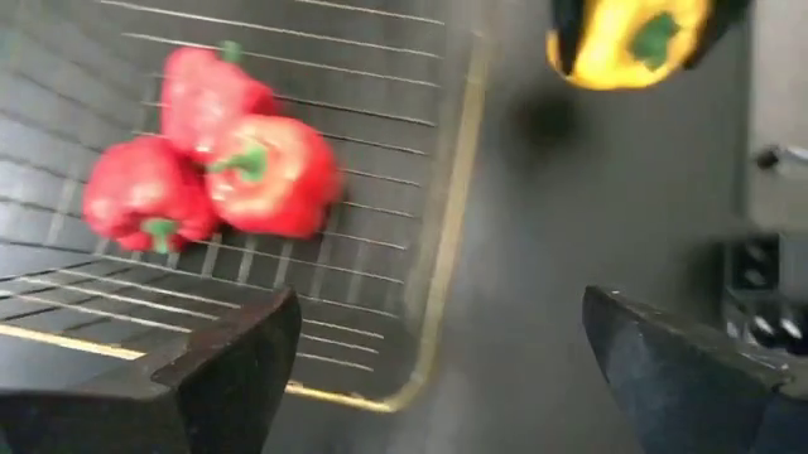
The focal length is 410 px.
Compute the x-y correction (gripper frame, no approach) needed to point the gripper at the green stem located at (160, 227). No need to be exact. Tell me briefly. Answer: You'd move 179 millimetres left and 37 millimetres down.
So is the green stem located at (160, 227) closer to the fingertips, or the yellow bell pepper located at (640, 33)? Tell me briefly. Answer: closer: the yellow bell pepper
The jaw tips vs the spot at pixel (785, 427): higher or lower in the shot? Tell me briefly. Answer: In the shot, the jaw tips appear higher than the spot at pixel (785, 427).
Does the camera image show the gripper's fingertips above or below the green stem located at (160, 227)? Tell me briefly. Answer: The gripper's fingertips appear below the green stem located at (160, 227) in the camera image.
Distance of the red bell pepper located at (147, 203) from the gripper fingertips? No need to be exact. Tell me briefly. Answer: Looks like 236 millimetres.
